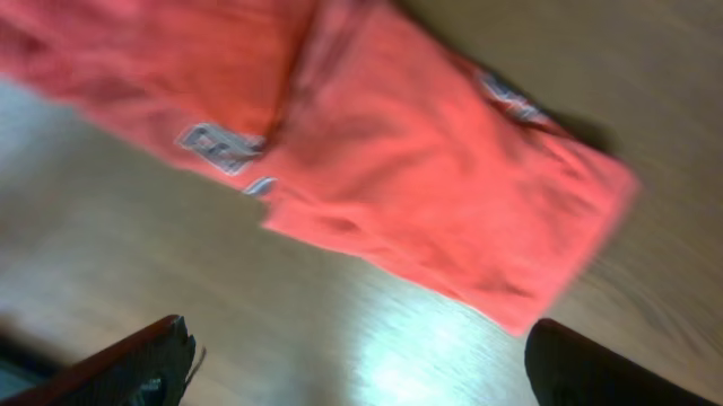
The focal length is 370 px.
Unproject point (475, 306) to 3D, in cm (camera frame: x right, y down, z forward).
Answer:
(9.4, 8.4, 29.5)

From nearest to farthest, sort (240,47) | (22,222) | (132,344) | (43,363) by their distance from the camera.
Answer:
(132,344) → (240,47) → (22,222) → (43,363)

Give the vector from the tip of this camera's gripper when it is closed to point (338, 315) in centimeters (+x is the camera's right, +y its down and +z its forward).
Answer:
(-1.7, 6.2, 21.8)

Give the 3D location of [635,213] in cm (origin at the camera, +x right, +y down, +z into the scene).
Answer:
(21.5, 0.9, 28.2)

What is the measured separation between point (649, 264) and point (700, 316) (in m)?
0.071

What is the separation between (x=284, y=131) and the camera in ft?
0.755

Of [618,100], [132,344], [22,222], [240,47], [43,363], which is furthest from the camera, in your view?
[43,363]

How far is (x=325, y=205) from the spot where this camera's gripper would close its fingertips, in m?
0.158

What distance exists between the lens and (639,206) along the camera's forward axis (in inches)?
11.02

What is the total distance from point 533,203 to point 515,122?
0.201 ft

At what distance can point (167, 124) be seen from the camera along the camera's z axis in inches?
9.96

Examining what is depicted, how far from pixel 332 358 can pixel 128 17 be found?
299 millimetres

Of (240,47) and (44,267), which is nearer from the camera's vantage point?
(240,47)

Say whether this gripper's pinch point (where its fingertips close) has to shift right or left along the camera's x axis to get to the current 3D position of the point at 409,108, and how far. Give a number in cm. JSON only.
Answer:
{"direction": "right", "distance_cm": 3.3}

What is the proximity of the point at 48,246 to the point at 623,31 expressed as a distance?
46.5 centimetres

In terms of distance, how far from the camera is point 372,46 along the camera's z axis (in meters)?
0.224

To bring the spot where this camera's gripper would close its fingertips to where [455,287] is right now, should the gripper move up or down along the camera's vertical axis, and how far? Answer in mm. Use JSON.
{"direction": "down", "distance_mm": 33}

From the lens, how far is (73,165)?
0.919ft

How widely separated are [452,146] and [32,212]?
33.2cm

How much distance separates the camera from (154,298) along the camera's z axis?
31.1cm

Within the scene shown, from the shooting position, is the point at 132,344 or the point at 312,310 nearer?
the point at 132,344

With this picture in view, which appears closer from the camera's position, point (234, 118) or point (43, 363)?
point (234, 118)

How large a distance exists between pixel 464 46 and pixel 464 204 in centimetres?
11.0

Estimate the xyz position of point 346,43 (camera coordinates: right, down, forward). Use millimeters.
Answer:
(-7, -96, 222)

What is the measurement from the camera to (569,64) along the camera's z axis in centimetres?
25.2

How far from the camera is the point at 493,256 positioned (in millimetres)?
282

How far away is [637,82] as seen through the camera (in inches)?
10.02
